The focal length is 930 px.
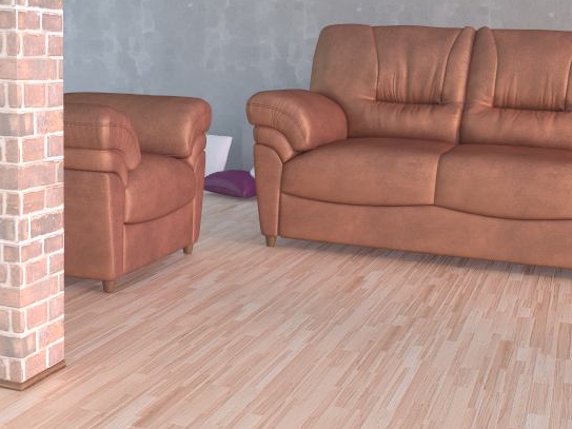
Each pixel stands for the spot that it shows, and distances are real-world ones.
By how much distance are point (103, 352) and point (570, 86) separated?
261 cm

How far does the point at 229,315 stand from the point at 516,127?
187cm

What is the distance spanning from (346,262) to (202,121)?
80cm

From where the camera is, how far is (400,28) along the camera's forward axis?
453 centimetres

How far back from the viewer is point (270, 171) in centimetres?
394

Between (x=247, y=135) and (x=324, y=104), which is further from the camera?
(x=247, y=135)

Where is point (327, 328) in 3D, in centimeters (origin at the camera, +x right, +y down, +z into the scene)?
(13, 35, 285)

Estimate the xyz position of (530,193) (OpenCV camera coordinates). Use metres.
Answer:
(0.93, -0.08, 3.62)

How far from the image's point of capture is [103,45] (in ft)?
19.7

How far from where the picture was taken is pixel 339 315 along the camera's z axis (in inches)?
118

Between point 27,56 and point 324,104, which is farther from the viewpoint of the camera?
point 324,104

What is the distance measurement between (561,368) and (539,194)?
1.15 metres

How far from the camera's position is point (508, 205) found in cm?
365

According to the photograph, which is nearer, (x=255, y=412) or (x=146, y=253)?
(x=255, y=412)

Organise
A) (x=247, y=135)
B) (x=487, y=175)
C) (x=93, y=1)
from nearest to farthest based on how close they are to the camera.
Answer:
(x=487, y=175)
(x=247, y=135)
(x=93, y=1)

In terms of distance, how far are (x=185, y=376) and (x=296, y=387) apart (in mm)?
283

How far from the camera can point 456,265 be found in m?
3.85

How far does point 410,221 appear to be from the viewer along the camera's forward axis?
3.80m

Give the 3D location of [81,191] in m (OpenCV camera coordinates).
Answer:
(-0.66, -0.08, 3.00)

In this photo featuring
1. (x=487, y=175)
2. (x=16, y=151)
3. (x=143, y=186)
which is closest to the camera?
(x=16, y=151)

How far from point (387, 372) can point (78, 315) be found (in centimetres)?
98

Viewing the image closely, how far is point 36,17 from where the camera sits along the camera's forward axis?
2.12 metres

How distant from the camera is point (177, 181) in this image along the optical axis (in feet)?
11.4
